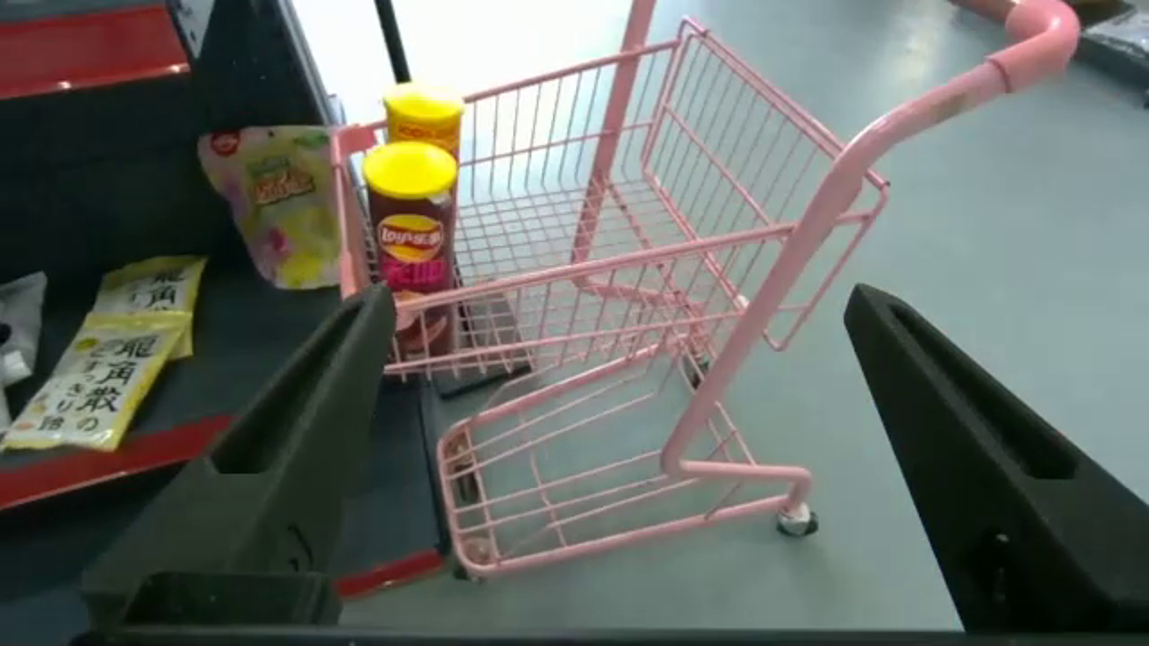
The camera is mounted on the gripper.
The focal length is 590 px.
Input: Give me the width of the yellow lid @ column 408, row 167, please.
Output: 6.8cm
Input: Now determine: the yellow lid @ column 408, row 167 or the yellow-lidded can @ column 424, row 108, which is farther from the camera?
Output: The yellow-lidded can
